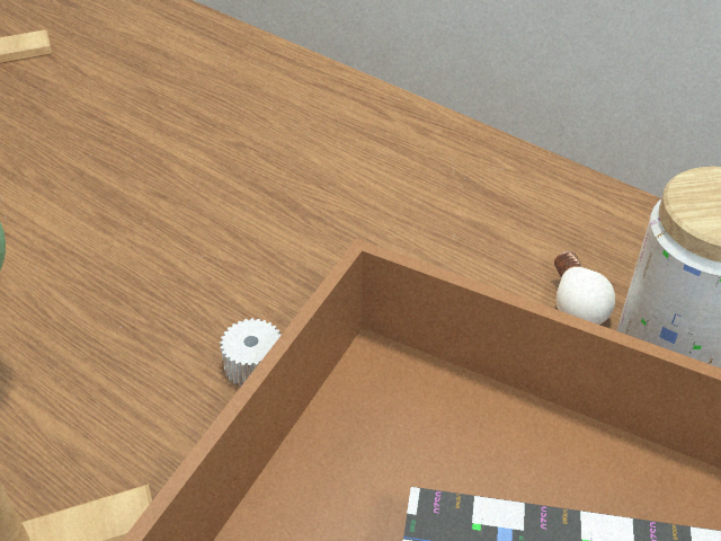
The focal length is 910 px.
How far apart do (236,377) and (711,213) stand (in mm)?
302

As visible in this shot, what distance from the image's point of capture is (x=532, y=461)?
53.8 centimetres

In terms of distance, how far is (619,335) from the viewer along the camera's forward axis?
20.19 inches

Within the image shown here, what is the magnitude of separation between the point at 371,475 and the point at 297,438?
0.051 m

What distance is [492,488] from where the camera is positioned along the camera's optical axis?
525 mm

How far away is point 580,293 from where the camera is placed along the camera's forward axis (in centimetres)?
59.2

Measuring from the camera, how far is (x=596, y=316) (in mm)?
593

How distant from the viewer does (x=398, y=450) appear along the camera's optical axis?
0.544 meters

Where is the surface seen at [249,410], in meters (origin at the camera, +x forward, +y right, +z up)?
(0.487, -0.060, -0.075)

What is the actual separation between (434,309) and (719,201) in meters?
0.177

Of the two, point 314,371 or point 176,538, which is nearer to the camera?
point 176,538

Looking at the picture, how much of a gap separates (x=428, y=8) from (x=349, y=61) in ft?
0.559

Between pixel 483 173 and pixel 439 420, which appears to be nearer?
pixel 439 420

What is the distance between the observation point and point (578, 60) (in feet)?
3.268

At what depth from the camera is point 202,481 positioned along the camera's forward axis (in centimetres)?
46.3

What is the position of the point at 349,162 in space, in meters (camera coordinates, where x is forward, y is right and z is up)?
(0.745, -0.009, 0.088)

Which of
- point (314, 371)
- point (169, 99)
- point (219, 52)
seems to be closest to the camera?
point (314, 371)
